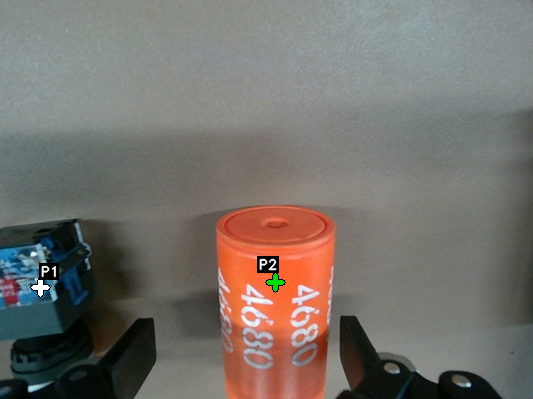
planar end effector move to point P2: right: 1.2 cm, then up: 4.1 cm
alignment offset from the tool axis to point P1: left: 7.7 cm, then up: 3.4 cm
